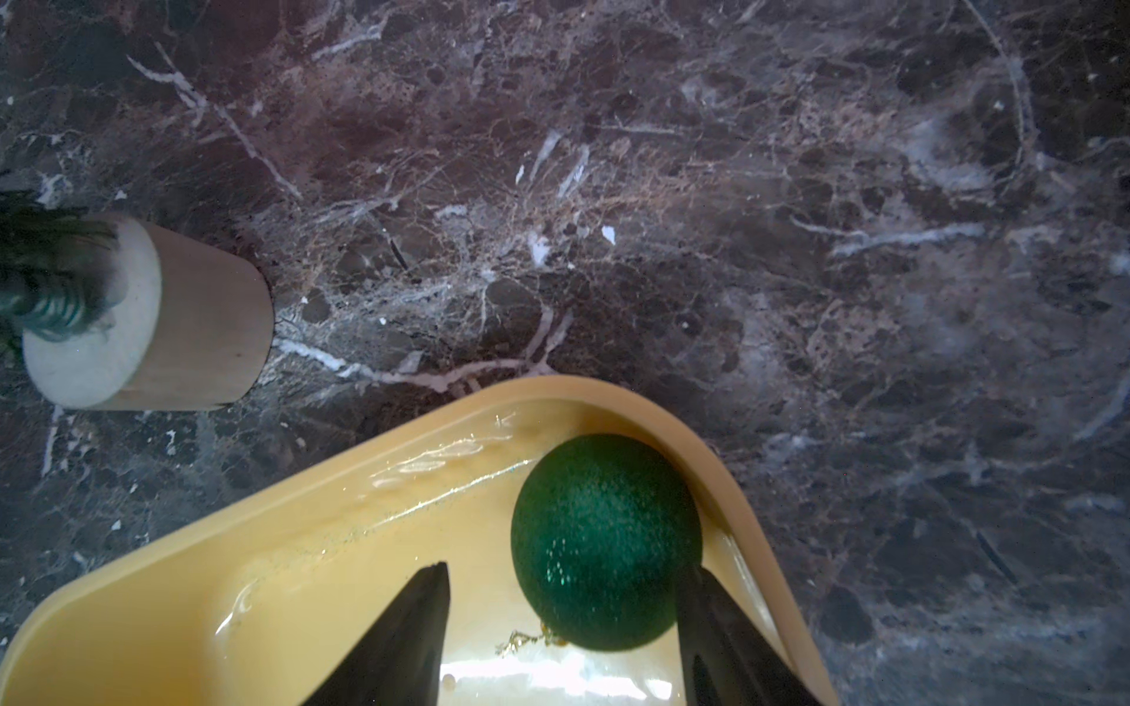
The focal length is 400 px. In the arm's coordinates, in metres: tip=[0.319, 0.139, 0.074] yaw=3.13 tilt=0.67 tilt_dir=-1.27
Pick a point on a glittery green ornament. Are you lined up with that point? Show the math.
Glittery green ornament: pixel (606, 530)
Where the gripper would land if lowered vertically: (570, 576)
Gap right in the image ~ 0.010 m
Gap up in the image ~ 0.011 m
Image right, in the arm's axes = (cos(yaw), sin(yaw)) = (cos(3.13), sin(3.13)) = (-1.000, 0.012)
Image up, in the arm's axes = (-sin(yaw), cos(yaw)) = (-0.012, -1.000)
Move = gap right * image right + gap up * image up = 0.010 * (-1.000, 0.012) + 0.011 * (-0.012, -1.000) = (-0.010, -0.011) m
Target = tip + move = (0.319, 0.139) + (-0.010, -0.011) = (0.309, 0.128) m
Length of the move = sqrt((-0.010)**2 + (-0.011)**2) = 0.015 m
Lined up (within 0.02 m)? 0.015 < 0.02, so yes
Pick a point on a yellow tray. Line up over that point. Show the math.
Yellow tray: pixel (229, 613)
Where the gripper would land if lowered vertically: (570, 576)
Gap right in the image ~ -0.162 m
Gap up in the image ~ -0.040 m
Image right, in the arm's axes = (cos(yaw), sin(yaw)) = (cos(3.13), sin(3.13)) = (-1.000, 0.012)
Image up, in the arm's axes = (-sin(yaw), cos(yaw)) = (-0.012, -1.000)
Move = gap right * image right + gap up * image up = -0.162 * (-1.000, 0.012) + (-0.040) * (-0.012, -1.000) = (0.162, 0.038) m
Target = tip + move = (0.319, 0.139) + (0.162, 0.038) = (0.481, 0.177) m
Length of the move = sqrt(0.162**2 + 0.038**2) = 0.166 m
Lined up to begin with (within 0.02 m)? 0.166 >= 0.02, so no
